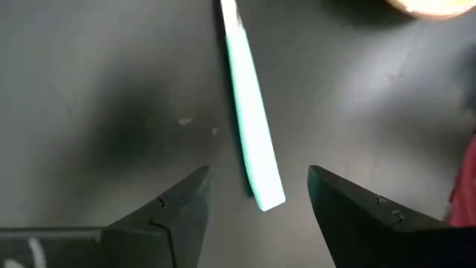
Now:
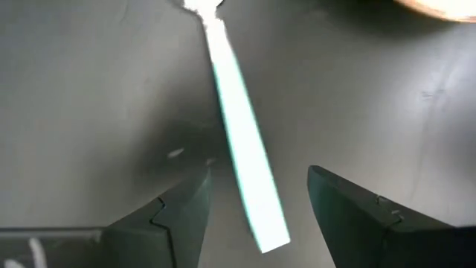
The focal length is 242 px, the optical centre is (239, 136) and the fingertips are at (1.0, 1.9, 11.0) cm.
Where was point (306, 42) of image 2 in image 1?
[298, 26]
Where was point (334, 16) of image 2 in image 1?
[323, 5]
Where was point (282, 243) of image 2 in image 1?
[279, 203]
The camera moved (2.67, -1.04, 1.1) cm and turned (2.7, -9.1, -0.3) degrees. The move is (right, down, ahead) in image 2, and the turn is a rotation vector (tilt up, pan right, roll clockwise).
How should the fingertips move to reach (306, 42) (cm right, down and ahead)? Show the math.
Match in image 1: (298, 26)
Lens distortion: small
With the camera's turn undone = (298, 26) rotated by (-2.7, 9.1, 0.3) degrees = (340, 35)
Parallax in x = 340 - 306 = 34 px
Pixels from centre = 340 - 239 = 101 px
Depth = (focal length * move right - pixels from centre * move ahead) / parallax = (242 * 2.67 - 101 * 1.1) / 34 = (646.14 - 111.1) / 34 = 535.04 / 34 = 15.7 cm
Right of the camera = (x - centre x) * depth / focal length = (306 - 239) * 15.7 / 242 = 4.3 cm
Down from the camera = (y - centre y) * depth / focal length = (42 - 136) * 15.7 / 242 = -6.1 cm
From the fingertips = (right, down, depth) - fingertips = (4.3, -6.1, 15.7) - (1.0, 1.9, 11.0) = (3.3, -8.0, 4.7) cm
Between the fingers? no
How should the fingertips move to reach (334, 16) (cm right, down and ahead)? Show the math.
Match in image 1: (323, 5)
Lens distortion: small
With the camera's turn undone = (323, 5) rotated by (-2.7, 9.1, 0.3) degrees = (367, 11)
Parallax in x = 367 - 334 = 33 px
Pixels from centre = 367 - 239 = 128 px
Depth = (focal length * move right - pixels from centre * move ahead) / parallax = (242 * 2.67 - 128 * 1.1) / 33 = (646.14 - 140.8) / 33 = 505.34 / 33 = 15.3 cm
Right of the camera = (x - centre x) * depth / focal length = (334 - 239) * 15.3 / 242 = 6.0 cm
Down from the camera = (y - centre y) * depth / focal length = (16 - 136) * 15.3 / 242 = -7.6 cm
From the fingertips = (right, down, depth) - fingertips = (6.0, -7.6, 15.3) - (1.0, 1.9, 11.0) = (5.0, -9.5, 4.3) cm
Between the fingers? no
